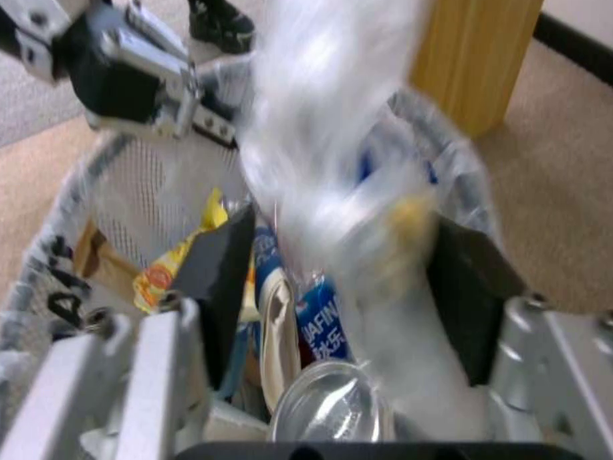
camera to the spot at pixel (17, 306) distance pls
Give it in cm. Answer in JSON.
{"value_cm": 16.2}
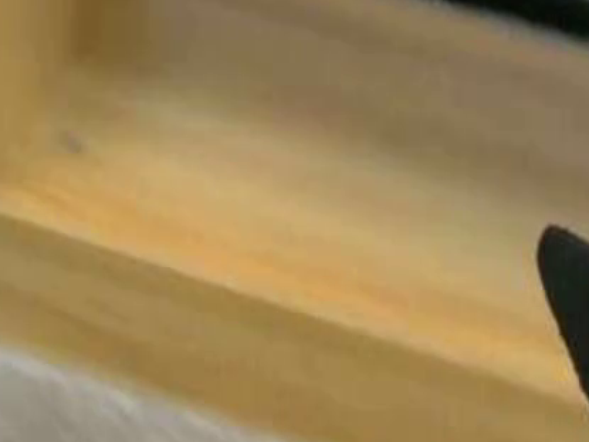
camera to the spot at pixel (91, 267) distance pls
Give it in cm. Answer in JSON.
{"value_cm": 45.9}
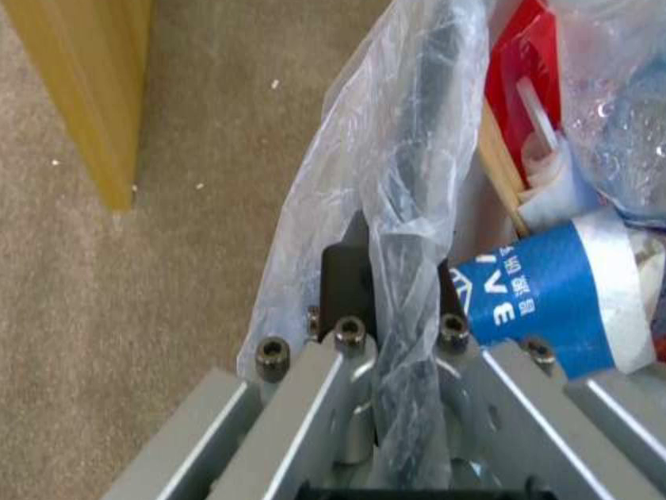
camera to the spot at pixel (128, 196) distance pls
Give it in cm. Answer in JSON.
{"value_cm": 43.1}
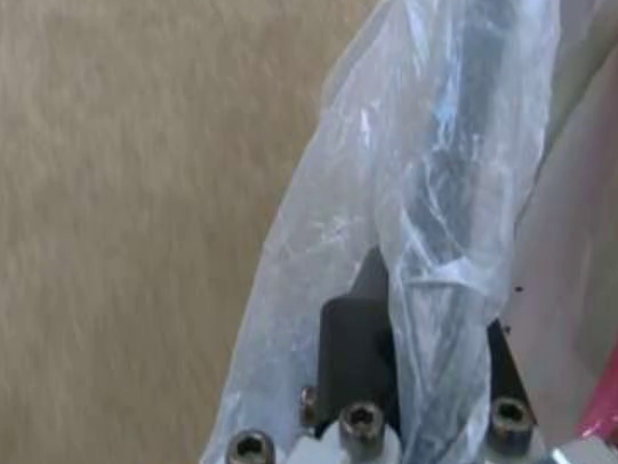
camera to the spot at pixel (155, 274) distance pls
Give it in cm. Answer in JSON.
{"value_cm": 42.4}
